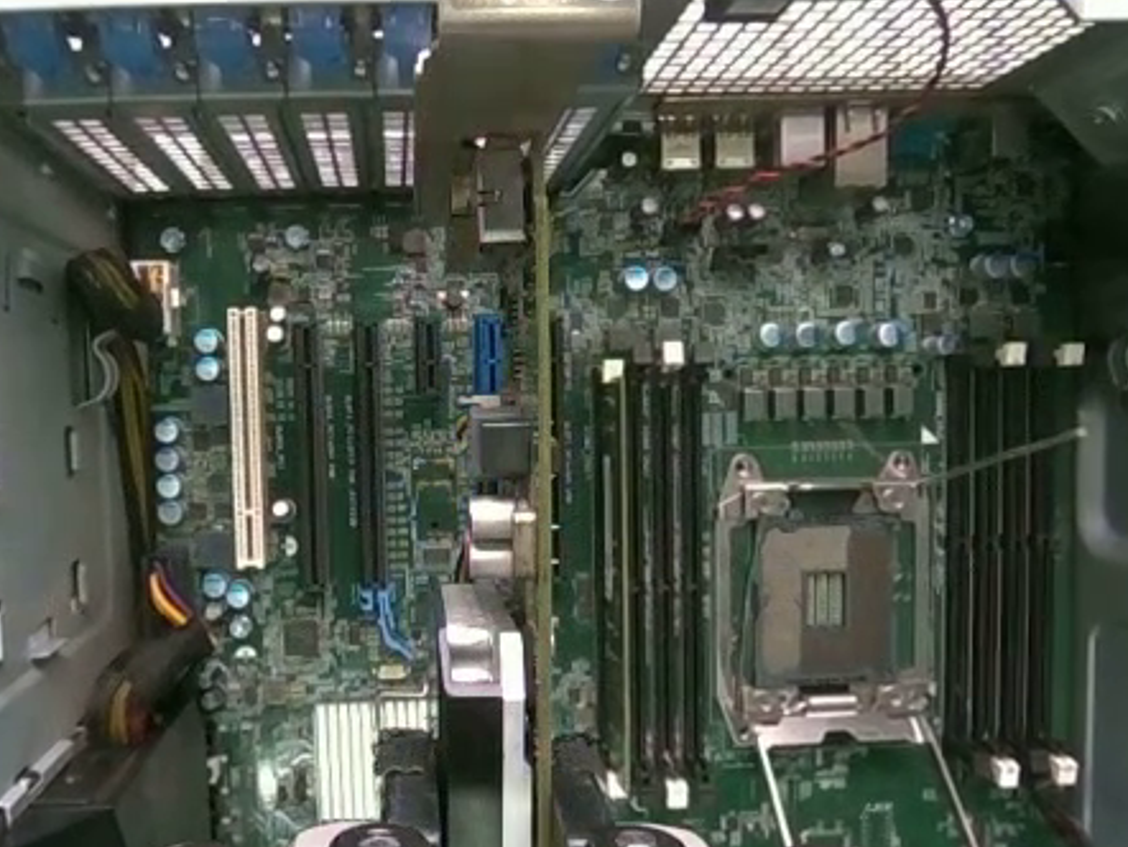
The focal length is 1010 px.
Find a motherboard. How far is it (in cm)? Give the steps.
Pixel: (807, 376)
Endpoints: (186, 549), (1071, 515)
Size in pixels = sqrt((1071 - 186)**2 + (549 - 515)**2) = 886 px
True size ~ 31.0 cm
Distance = focal length * true size / size in pixels = 1010 * 31.0 / 886 = 35.3 cm
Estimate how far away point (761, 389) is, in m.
0.35
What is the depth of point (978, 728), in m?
0.35
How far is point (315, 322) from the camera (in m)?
0.34
